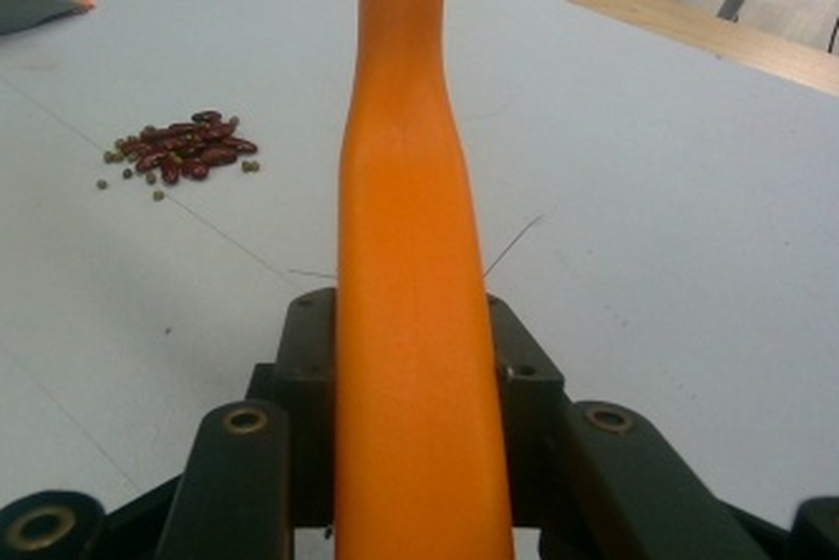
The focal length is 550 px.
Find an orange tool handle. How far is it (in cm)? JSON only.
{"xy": [422, 480], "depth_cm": 7.1}
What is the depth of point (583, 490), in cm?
6.4
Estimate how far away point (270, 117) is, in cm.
28.6
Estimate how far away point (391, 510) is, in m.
0.069
